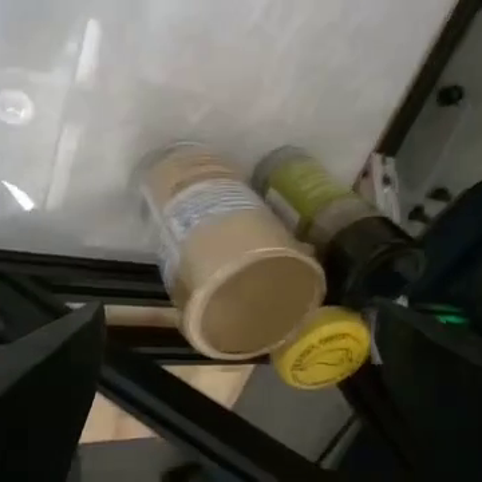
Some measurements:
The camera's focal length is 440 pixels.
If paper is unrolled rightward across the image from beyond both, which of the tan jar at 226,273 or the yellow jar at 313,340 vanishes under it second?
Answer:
the yellow jar
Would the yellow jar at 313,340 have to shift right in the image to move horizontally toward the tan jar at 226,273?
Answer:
no
